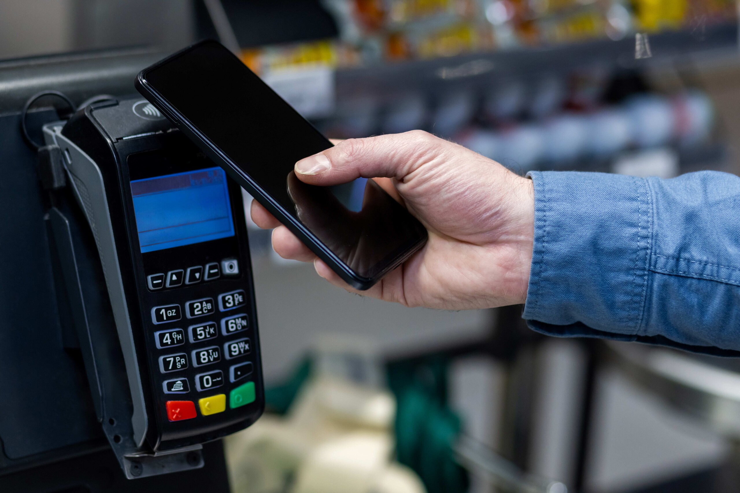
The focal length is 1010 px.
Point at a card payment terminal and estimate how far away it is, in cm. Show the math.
Pixel: (168, 279)
Edges: (127, 101), (201, 465)
Apparent span = sqrt((201 - 127)^2 + (465 - 101)^2) = 371 px
Real span: about 17.2 cm
Distance from the camera = focal length * real span / apparent span = 1010 * 17.2 / 371 = 46.8 cm
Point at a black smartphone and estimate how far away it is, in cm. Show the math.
Pixel: (273, 156)
Edges: (162, 61), (397, 264)
Apparent span = sqrt((397 - 162)^2 + (264 - 61)^2) = 311 px
Real span: about 15.9 cm
Distance from the camera = focal length * real span / apparent span = 1010 * 15.9 / 311 = 51.6 cm
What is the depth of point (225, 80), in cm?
51.6
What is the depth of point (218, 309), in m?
0.480
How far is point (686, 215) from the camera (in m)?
0.551
